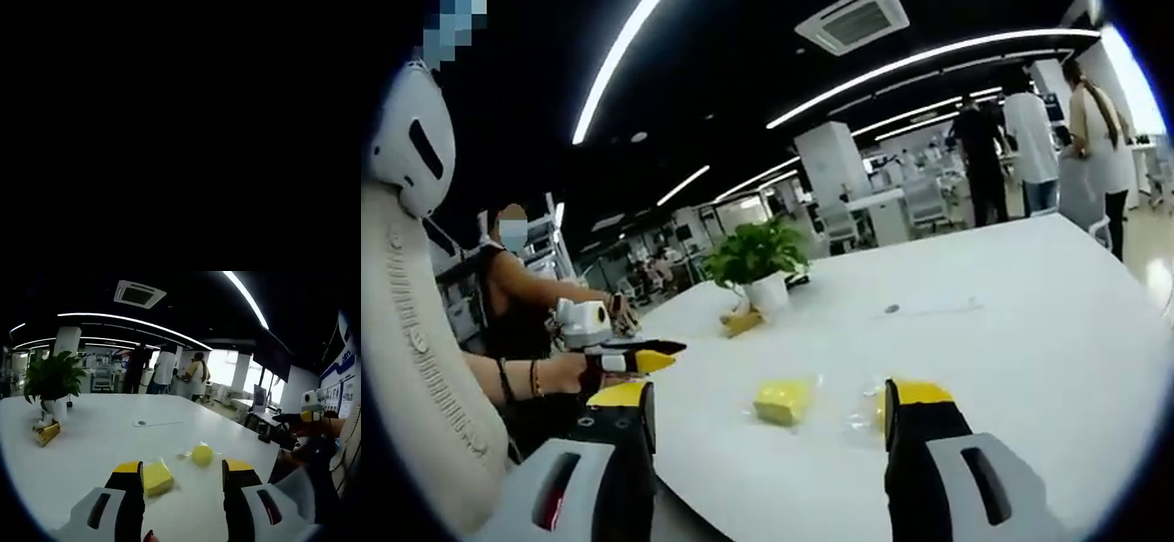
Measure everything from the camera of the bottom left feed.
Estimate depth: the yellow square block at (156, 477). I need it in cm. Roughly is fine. around 25 cm
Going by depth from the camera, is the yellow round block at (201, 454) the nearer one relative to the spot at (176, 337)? yes
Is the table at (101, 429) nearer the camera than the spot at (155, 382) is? yes
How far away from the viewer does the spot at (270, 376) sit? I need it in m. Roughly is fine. around 3.66 m
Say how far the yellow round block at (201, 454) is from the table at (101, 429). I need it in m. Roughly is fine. around 0.44 m
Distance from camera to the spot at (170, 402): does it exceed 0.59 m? yes
